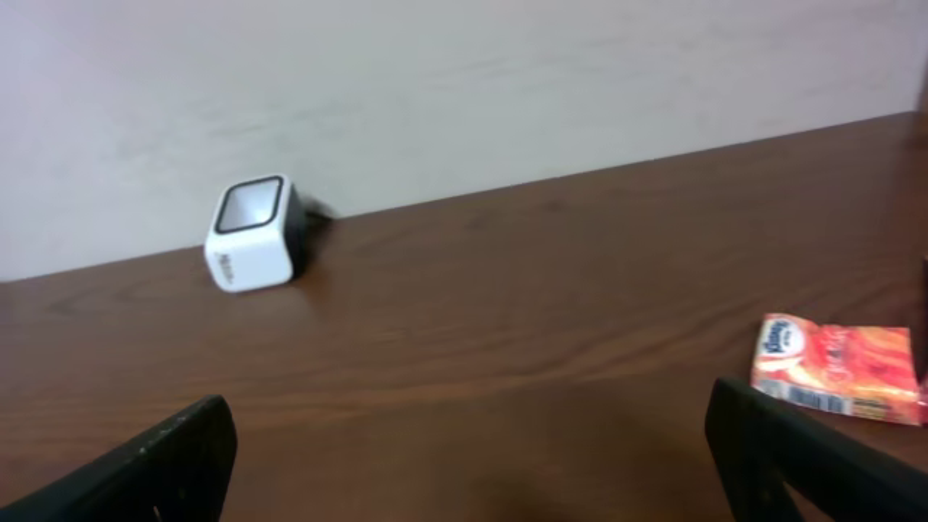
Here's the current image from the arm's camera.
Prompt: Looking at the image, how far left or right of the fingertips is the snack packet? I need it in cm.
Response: 20.5 centimetres to the right or so.

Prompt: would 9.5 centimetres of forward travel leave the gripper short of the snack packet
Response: Yes

